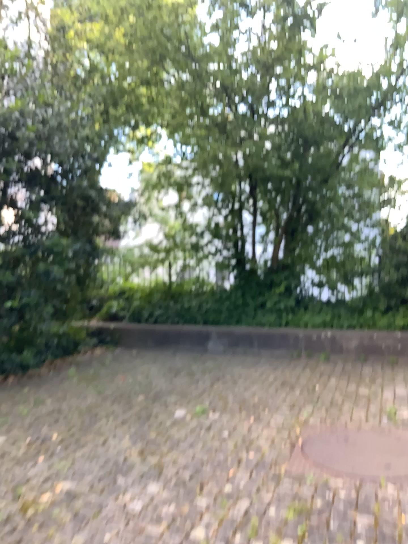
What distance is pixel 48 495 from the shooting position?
96.4 inches

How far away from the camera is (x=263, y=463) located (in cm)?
283

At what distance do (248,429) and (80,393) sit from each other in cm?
167

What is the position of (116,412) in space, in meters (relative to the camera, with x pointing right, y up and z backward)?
(-0.70, -1.19, -3.72)

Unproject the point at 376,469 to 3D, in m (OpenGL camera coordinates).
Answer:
(1.03, -1.21, -2.72)

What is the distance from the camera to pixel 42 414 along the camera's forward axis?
144 inches

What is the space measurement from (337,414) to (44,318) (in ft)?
9.46

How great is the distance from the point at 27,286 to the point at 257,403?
2.50 metres

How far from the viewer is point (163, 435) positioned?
3260 millimetres

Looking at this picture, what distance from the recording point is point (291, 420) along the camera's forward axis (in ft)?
11.7

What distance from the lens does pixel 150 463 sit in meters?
2.83

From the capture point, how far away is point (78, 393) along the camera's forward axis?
13.8 ft

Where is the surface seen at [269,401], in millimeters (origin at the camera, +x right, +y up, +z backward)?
(583, -1185, -3992)

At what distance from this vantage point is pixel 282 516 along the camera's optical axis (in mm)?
2223

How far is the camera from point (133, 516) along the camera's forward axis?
7.34ft
